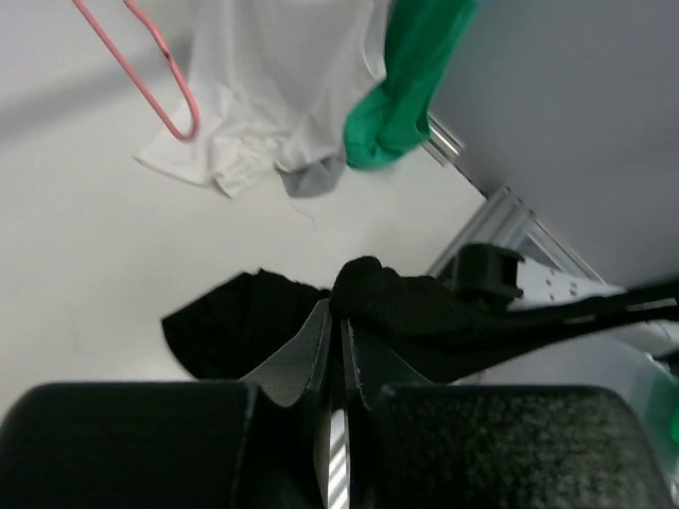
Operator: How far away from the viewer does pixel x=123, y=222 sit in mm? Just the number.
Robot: 488
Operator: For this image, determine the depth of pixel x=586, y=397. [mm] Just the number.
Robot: 33
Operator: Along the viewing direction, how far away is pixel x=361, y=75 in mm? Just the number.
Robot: 462
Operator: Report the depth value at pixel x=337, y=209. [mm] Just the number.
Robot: 612
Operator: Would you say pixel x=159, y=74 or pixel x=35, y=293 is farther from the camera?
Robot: pixel x=159, y=74
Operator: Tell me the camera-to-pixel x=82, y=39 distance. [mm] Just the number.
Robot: 560
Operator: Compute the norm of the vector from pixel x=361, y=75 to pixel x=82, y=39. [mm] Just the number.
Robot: 399
